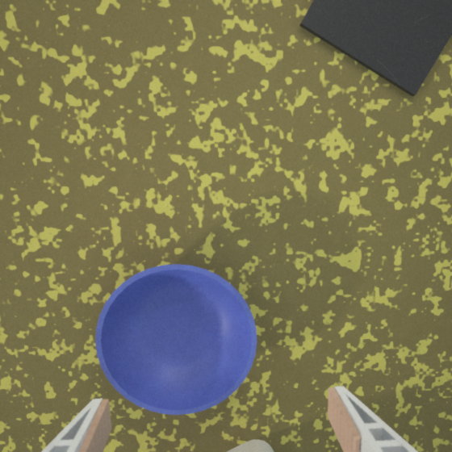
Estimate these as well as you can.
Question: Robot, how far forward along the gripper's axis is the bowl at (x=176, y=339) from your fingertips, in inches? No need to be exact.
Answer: 5 inches along the approach axis.

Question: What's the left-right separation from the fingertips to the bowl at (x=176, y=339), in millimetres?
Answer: Maybe 25 millimetres to the left.

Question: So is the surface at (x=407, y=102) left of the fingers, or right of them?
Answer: Hmm, right.

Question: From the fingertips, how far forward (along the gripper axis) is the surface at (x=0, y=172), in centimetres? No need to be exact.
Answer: Approx. 12 centimetres.

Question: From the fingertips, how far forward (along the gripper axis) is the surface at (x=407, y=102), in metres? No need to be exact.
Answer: 0.12 metres forward.

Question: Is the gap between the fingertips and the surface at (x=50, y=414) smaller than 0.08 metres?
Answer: no

